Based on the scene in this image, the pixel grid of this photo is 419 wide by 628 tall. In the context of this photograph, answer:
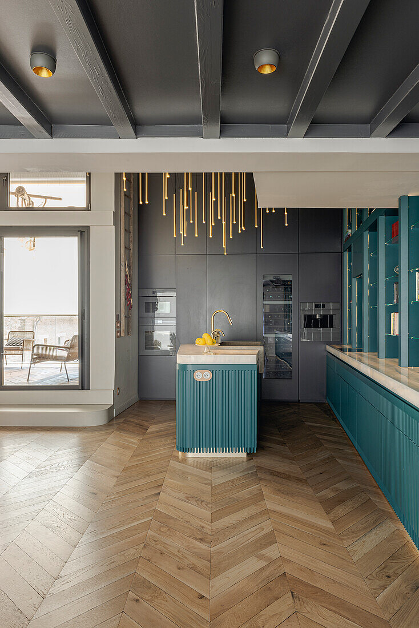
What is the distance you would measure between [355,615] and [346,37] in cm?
262

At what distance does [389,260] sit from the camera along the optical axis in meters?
4.82

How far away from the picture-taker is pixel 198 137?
2.98m

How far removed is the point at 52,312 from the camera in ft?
20.4

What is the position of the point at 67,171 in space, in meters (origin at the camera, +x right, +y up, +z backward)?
(-1.12, 1.12, -3.47)

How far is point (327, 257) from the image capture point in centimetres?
709

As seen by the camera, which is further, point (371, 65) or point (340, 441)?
point (340, 441)

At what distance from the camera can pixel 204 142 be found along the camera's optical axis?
9.78 ft

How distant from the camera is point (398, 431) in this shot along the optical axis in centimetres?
301

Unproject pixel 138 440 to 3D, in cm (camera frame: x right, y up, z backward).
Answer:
(-81, -144, -506)

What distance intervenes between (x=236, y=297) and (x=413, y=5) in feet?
18.0

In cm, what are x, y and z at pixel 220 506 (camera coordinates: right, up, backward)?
(8, -143, -329)

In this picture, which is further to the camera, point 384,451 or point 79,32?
point 384,451

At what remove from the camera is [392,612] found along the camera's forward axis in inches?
83.5

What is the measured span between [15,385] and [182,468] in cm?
330

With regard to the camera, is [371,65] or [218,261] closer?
[371,65]

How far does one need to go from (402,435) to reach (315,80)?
7.28ft

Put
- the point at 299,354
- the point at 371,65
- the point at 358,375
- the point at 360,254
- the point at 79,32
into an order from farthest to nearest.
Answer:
1. the point at 299,354
2. the point at 360,254
3. the point at 358,375
4. the point at 371,65
5. the point at 79,32

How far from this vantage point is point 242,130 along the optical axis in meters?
2.96

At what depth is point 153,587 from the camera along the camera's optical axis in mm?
2312

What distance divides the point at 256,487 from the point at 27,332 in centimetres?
410

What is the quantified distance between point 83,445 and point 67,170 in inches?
117

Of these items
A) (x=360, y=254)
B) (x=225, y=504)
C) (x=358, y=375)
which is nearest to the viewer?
(x=225, y=504)
